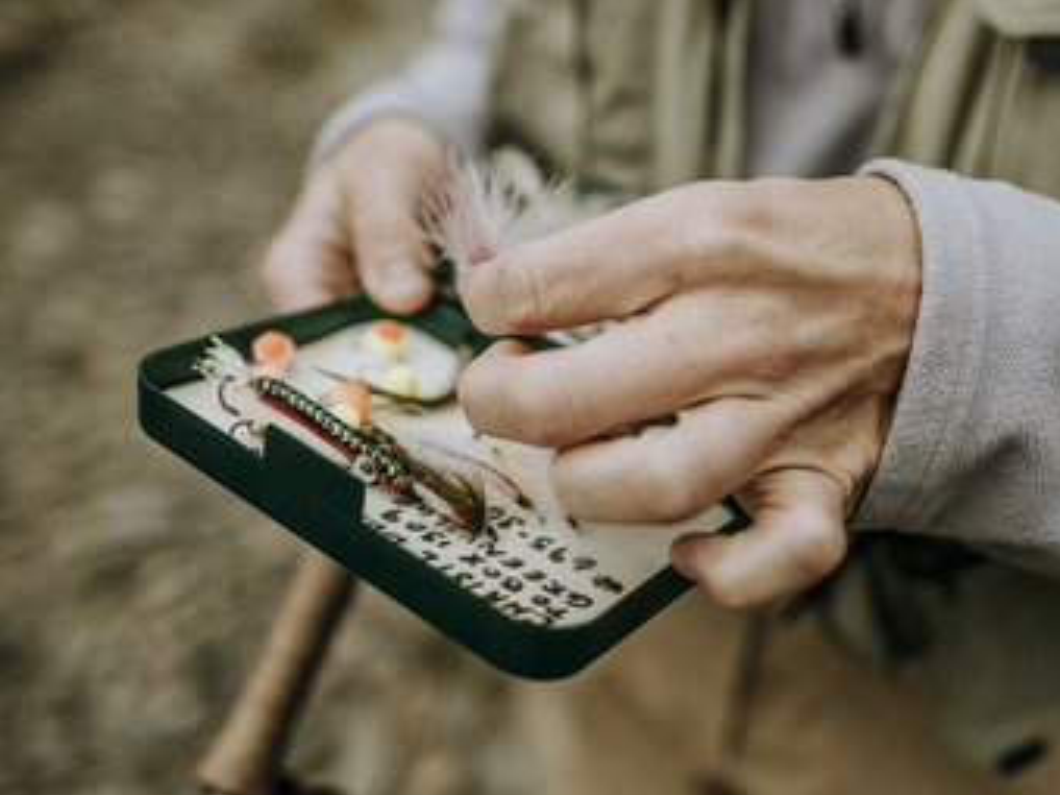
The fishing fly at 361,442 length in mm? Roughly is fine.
around 82 millimeters
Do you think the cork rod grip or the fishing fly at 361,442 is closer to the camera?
It's the fishing fly.
